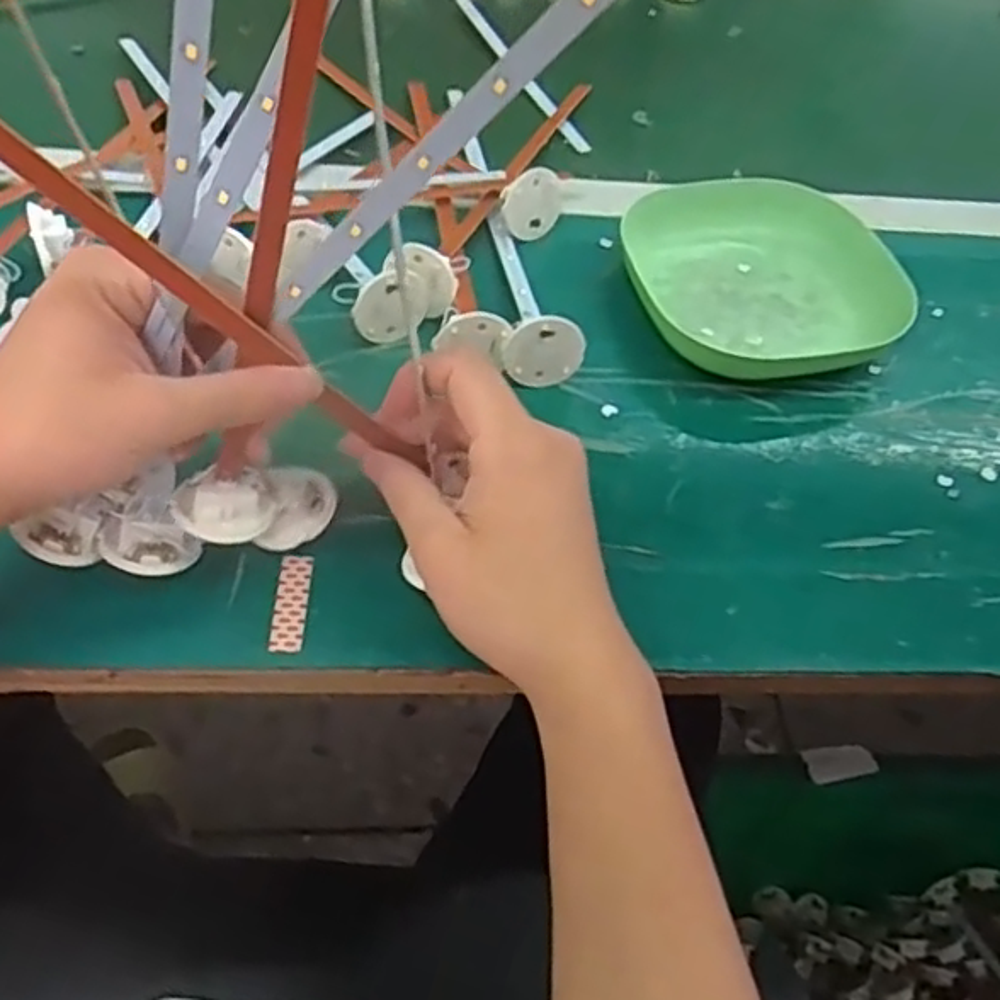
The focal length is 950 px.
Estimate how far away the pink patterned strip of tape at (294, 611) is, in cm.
37.8
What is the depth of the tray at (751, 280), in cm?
51.4
